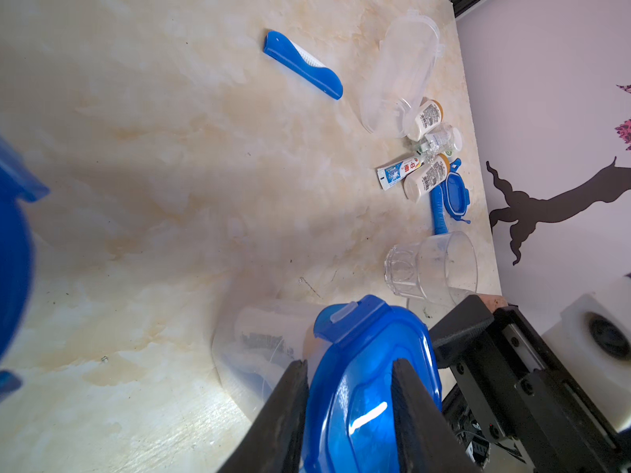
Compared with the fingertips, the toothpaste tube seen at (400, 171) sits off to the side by 8 cm to the right.
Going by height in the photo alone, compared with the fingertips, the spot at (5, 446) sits lower.
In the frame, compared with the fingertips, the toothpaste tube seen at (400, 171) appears higher.
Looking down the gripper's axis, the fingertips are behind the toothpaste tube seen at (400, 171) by 31 cm.
